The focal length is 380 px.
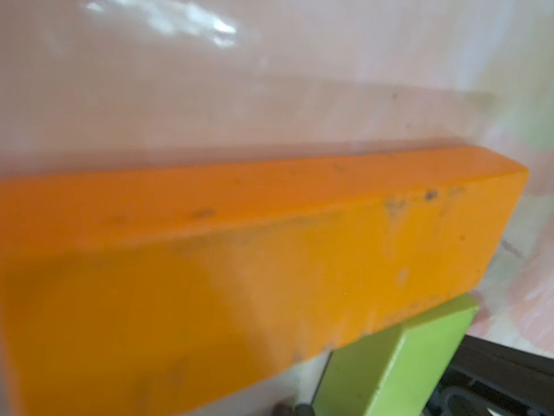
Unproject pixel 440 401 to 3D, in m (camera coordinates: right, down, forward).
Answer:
(0.053, 0.058, 0.122)

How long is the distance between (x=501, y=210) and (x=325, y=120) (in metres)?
0.040

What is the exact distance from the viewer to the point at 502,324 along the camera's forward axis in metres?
0.163

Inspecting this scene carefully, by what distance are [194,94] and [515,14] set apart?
0.207 feet

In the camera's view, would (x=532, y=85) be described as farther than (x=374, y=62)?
Yes

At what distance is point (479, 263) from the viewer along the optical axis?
78mm

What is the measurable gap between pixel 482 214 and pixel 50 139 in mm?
67

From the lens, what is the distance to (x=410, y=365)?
0.083 m

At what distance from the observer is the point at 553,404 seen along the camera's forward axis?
9.5cm

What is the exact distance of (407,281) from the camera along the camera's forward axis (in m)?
0.065

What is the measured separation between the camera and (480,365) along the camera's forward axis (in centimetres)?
10.9

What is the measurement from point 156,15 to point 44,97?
1.3 cm

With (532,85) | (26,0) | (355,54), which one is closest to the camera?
(26,0)

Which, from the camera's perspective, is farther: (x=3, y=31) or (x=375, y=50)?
(x=375, y=50)

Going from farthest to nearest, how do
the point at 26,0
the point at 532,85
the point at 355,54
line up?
the point at 532,85, the point at 355,54, the point at 26,0

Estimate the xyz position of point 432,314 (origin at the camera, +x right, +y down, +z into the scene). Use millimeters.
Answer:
(33, 21, 78)

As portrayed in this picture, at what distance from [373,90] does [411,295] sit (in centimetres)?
3.5

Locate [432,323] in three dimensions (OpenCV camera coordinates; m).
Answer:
(0.032, 0.022, 0.078)

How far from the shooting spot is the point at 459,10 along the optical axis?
6.2cm

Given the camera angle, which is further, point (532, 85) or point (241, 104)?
point (532, 85)

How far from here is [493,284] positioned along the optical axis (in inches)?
5.25

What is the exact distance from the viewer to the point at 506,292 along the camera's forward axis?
14.5cm
